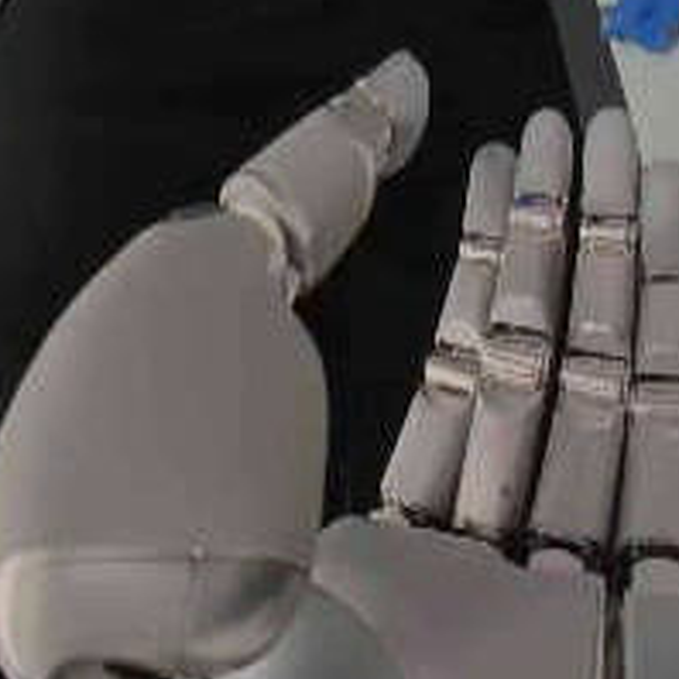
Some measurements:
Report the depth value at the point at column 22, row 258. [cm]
81 centimeters
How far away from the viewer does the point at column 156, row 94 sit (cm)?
73 centimeters
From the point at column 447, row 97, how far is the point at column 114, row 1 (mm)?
721 millimeters
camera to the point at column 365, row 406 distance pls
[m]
0.58 meters
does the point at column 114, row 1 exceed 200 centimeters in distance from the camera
nope
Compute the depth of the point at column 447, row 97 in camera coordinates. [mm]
581 millimeters
